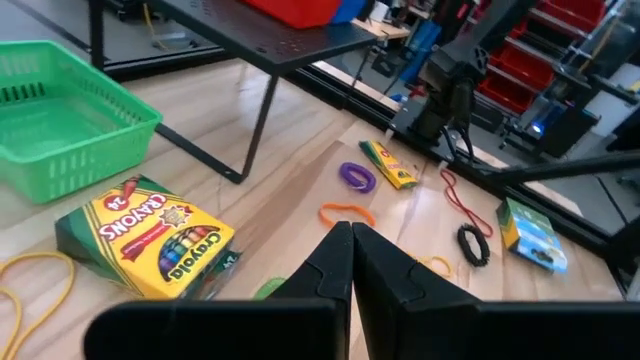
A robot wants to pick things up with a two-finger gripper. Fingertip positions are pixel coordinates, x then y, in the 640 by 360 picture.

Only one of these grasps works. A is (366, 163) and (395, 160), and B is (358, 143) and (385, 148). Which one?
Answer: A

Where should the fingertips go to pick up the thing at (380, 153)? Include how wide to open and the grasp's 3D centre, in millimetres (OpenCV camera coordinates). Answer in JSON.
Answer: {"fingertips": [[381, 181], [420, 185]], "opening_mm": 71, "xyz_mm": [113, 1, 463]}

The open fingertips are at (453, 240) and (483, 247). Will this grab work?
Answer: Yes

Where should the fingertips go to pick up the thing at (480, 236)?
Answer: [[448, 244], [491, 249]]

